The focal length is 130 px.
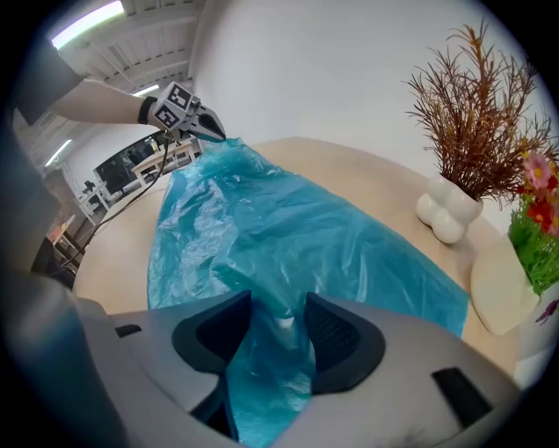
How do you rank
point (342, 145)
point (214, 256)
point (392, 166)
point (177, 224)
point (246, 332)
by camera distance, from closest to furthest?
point (246, 332)
point (214, 256)
point (177, 224)
point (392, 166)
point (342, 145)

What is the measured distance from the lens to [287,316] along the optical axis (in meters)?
0.106

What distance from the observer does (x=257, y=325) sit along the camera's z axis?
0.339ft

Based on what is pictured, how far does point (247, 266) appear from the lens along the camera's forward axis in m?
0.121

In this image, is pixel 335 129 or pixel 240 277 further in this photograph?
pixel 335 129

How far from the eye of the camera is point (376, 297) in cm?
10.1

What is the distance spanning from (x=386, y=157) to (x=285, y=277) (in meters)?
0.583

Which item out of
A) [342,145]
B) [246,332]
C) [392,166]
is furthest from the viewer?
[342,145]

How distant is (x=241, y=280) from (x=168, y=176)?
0.547 metres

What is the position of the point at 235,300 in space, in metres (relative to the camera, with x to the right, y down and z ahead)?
(-0.029, 0.049, 0.076)

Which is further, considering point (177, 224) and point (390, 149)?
point (390, 149)

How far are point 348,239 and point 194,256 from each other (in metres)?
0.176

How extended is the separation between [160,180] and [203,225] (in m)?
0.465

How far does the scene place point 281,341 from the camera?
0.260 feet

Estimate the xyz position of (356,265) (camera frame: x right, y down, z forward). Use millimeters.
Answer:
(79, 42, 122)

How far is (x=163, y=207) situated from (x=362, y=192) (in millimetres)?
360

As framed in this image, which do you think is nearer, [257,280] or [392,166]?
[257,280]

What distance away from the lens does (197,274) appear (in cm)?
12.1

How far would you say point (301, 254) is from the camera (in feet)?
0.455

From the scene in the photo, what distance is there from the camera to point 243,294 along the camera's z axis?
8.6 cm

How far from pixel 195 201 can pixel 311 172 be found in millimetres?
251

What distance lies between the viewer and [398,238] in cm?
14.0

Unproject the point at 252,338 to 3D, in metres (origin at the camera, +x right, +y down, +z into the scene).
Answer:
(-0.024, 0.104, 0.096)
